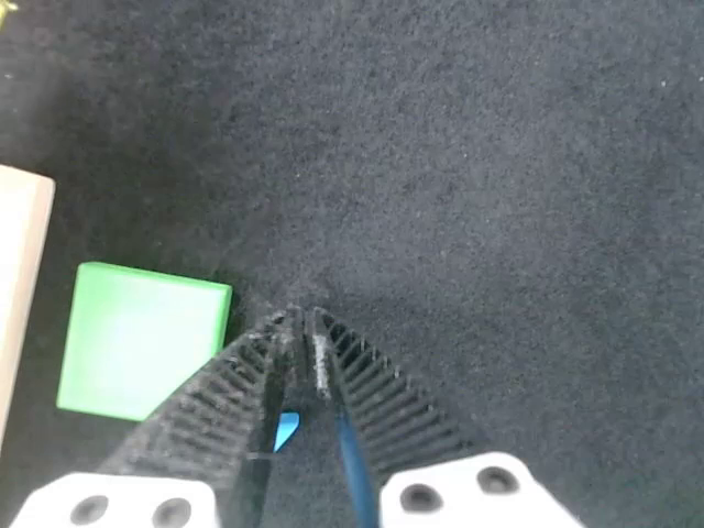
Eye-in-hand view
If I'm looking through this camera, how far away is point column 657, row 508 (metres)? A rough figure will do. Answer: Roughly 0.14 metres
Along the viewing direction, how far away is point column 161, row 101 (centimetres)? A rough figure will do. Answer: Roughly 13 centimetres
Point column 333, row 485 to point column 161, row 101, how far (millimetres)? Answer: Roughly 109 millimetres
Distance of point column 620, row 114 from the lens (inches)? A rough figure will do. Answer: Roughly 5 inches
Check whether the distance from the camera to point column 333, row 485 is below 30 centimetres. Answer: Yes
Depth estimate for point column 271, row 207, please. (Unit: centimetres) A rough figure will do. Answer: Roughly 13 centimetres
